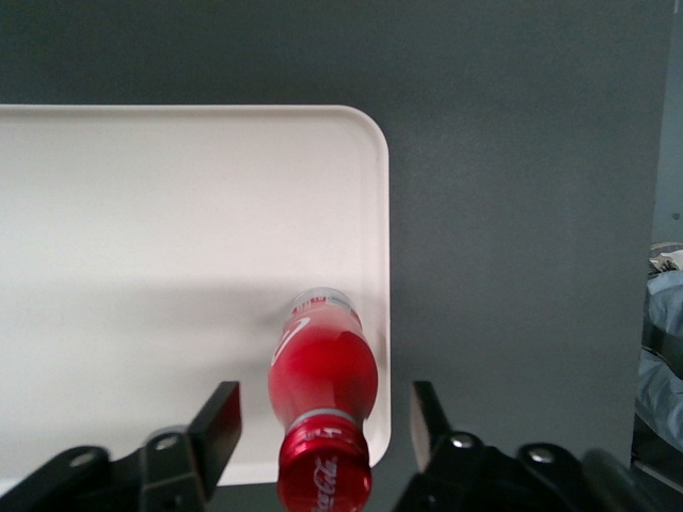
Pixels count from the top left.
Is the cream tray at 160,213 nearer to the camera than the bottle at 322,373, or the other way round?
bottle
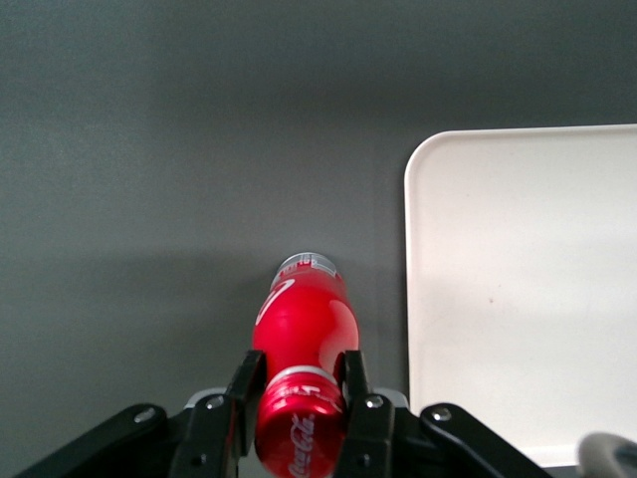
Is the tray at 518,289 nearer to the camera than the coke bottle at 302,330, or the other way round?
coke bottle
